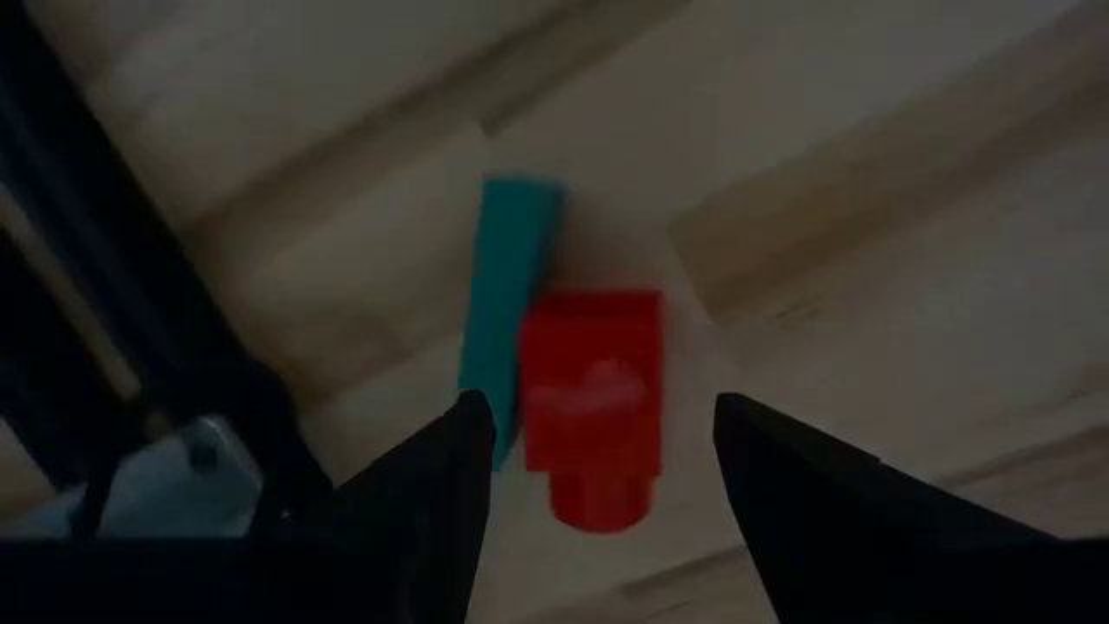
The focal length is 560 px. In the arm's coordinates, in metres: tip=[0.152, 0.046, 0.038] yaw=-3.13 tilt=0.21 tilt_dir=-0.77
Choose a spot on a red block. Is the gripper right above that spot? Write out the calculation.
Red block: at (591, 403)
Going straight down, the gripper lands at: (615, 387)
Error right in the image ~ -0.006 m
Error up in the image ~ -0.004 m
Image right, in the arm's axes = (cos(yaw), sin(yaw)) = (cos(-3.13), sin(-3.13)) = (-1.000, -0.012)
Image up, in the arm's axes = (-sin(yaw), cos(yaw)) = (0.012, -1.000)
Move = error right * image right + error up * image up = -0.006 * (-1.000, -0.012) + (-0.004) * (0.012, -1.000) = (0.006, 0.004) m
Target = tip + move = (0.152, 0.046) + (0.006, 0.004) = (0.158, 0.050) m
Length of the move = sqrt(0.006**2 + 0.004**2) = 0.007 m
Lined up (within 0.02 m)? 0.007 < 0.02, so yes
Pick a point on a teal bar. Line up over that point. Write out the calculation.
Teal bar: at (508, 312)
Going straight down, the gripper lands at: (615, 387)
Error right in the image ~ -0.026 m
Error up in the image ~ 0.015 m
Image right, in the arm's axes = (cos(yaw), sin(yaw)) = (cos(-3.13), sin(-3.13)) = (-1.000, -0.012)
Image up, in the arm's axes = (-sin(yaw), cos(yaw)) = (0.012, -1.000)
Move = error right * image right + error up * image up = -0.026 * (-1.000, -0.012) + 0.015 * (0.012, -1.000) = (0.026, -0.015) m
Target = tip + move = (0.152, 0.046) + (0.026, -0.015) = (0.178, 0.031) m
Length of the move = sqrt(0.026**2 + (-0.015)**2) = 0.030 m
Lined up before the move (within 0.02 m)? 0.030 >= 0.02, so no
